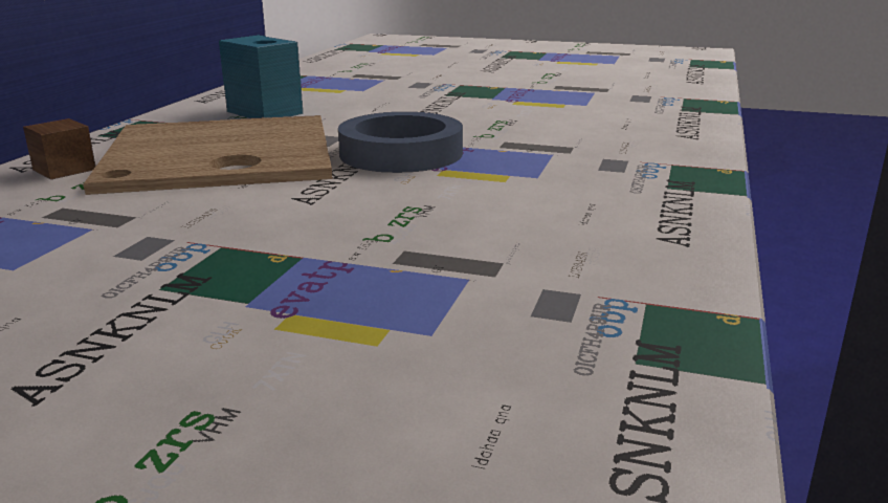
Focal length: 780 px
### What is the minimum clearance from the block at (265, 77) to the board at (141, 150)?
about 2 cm

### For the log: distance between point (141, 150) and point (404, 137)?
about 22 cm

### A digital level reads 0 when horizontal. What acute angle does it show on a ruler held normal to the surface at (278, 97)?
about 0°

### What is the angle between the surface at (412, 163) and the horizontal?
about 90°

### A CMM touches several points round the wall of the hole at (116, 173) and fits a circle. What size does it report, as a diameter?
about 2 cm

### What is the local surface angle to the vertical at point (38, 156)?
about 0°

